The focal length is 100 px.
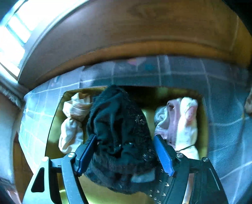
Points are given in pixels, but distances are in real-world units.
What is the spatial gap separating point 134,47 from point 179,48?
0.11 m

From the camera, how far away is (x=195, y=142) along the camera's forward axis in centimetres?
10.7

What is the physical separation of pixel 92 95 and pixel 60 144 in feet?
0.44

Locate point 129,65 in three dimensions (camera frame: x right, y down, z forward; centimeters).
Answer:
(1.0, -10.1, 21.3)

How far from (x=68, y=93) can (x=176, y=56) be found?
272 mm

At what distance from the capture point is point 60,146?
0.17 meters

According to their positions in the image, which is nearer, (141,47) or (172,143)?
(172,143)

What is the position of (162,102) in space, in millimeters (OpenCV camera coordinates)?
(64, -11, 159)

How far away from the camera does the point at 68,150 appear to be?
16.9 centimetres

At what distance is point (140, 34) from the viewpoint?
0.17 metres

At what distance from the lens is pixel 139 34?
0.578ft

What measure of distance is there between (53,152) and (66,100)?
0.448 feet

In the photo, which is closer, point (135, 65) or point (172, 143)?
point (172, 143)

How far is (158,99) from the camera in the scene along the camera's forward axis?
0.527 ft

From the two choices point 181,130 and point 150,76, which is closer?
point 181,130

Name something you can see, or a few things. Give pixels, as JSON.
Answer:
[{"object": "yellow container", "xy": [53, 125]}]

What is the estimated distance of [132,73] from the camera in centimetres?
20.4

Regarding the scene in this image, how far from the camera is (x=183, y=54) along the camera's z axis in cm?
17.5
